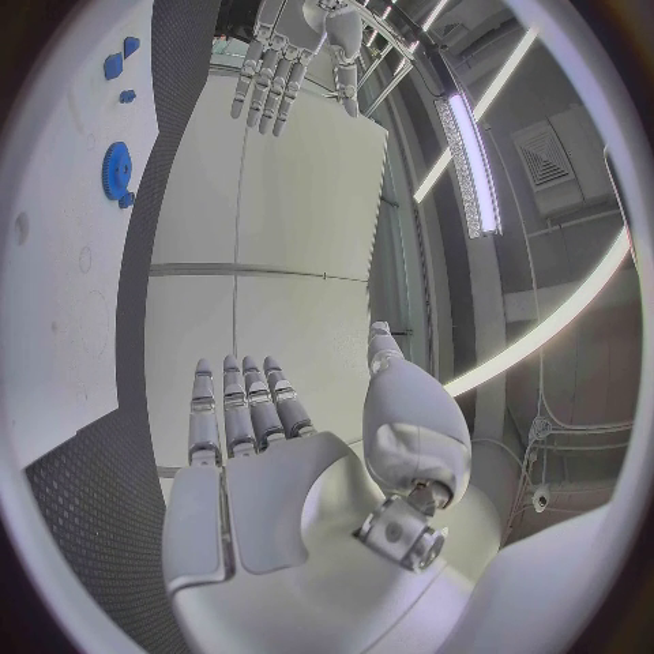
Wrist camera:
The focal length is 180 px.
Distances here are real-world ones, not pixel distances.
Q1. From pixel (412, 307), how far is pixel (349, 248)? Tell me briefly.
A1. approx 1.48 metres

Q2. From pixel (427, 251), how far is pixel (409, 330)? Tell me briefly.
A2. approx 0.84 metres

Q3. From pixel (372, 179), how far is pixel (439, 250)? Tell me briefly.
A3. approx 1.47 metres

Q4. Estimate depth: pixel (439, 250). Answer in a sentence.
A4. The depth is 1.98 metres.

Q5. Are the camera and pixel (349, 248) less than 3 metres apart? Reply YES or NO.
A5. YES

